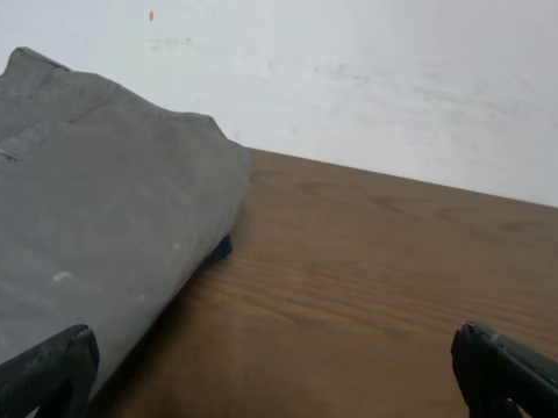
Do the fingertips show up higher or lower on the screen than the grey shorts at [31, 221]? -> Lower
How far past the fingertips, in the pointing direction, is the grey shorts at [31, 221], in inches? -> 4.6 inches
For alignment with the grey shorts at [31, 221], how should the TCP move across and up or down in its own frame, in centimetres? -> Left 13.9 centimetres / down 2.7 centimetres
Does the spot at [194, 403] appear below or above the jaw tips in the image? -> Below
